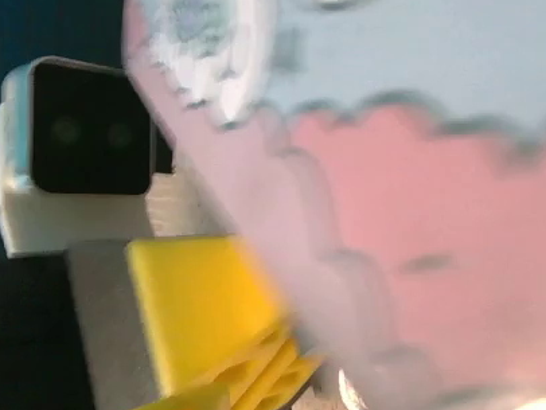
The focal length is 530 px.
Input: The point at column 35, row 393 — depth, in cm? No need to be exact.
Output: 14 cm.
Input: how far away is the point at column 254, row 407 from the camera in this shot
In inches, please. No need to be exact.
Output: 5 in.
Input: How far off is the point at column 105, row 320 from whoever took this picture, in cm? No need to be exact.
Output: 12 cm.
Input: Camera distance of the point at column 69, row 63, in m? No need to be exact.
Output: 0.17 m.
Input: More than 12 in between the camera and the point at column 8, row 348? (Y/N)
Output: N.
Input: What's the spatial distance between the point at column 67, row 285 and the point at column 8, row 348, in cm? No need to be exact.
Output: 2 cm.
